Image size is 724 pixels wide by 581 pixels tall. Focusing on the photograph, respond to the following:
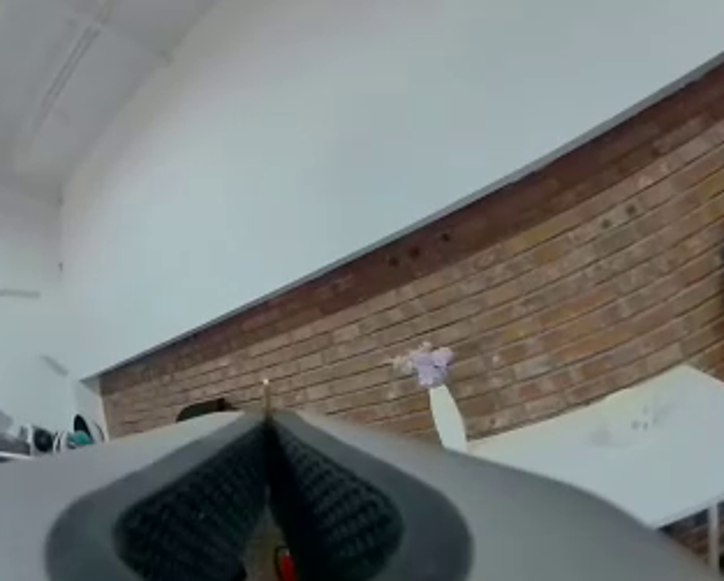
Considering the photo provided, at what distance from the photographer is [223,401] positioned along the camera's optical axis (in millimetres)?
1547

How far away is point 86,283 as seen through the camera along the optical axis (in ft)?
6.54

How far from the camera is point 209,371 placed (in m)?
1.64

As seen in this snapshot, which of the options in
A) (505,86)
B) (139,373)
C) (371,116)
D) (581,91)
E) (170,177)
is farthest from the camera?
(139,373)

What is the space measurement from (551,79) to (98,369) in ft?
9.07

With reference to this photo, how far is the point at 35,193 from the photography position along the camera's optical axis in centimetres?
212.8

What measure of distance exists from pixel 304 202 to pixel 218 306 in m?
0.60

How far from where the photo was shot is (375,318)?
129.1 cm

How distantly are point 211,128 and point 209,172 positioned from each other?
0.781ft

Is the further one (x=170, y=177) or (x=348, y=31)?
(x=170, y=177)

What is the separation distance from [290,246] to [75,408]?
87.38 inches

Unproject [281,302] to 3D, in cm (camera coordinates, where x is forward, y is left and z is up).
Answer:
(146.4, 33.9, -5.4)

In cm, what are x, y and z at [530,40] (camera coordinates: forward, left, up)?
(92.1, -56.7, 73.7)

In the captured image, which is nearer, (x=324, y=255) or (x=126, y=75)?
(x=324, y=255)

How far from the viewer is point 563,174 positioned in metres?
1.04

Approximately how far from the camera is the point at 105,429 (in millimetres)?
2090

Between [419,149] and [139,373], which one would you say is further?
[139,373]

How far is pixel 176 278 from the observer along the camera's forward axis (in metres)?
1.55

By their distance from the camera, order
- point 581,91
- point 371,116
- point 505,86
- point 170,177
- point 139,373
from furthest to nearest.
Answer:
1. point 139,373
2. point 170,177
3. point 371,116
4. point 505,86
5. point 581,91

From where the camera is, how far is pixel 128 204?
69.92 inches

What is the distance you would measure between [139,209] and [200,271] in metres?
0.71

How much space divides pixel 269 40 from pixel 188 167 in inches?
29.68

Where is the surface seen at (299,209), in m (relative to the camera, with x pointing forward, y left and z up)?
(1.259, 0.225, 0.300)
